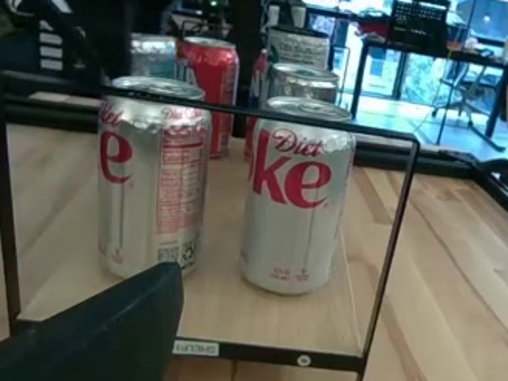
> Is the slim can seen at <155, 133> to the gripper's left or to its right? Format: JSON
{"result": "left"}
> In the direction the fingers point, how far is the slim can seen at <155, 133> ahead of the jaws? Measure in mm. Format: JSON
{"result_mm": 182}
